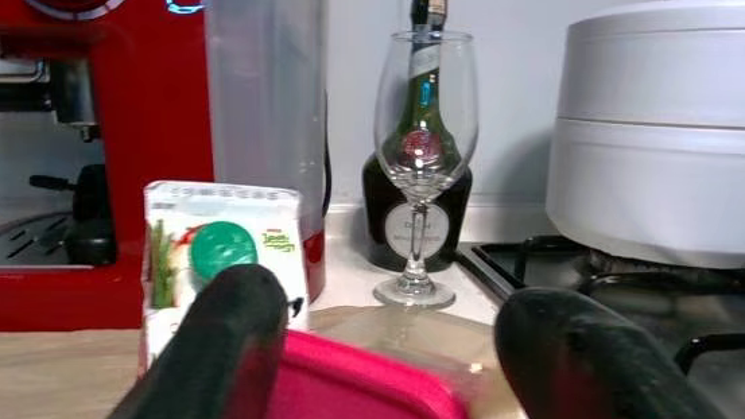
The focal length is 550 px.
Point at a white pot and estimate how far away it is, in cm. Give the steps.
Location: (668, 194)
Opposite edges: (663, 262), (671, 127)
Span in the image = sqrt((671 - 663)**2 + (262 - 127)**2) = 135 px
Actual span ~ 9.1 cm
Depth = focal length * actual span / span in the image = 550 * 9.1 / 135 = 37.1 cm
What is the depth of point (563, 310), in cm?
8.5
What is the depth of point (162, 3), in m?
0.308
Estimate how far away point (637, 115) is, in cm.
37.0
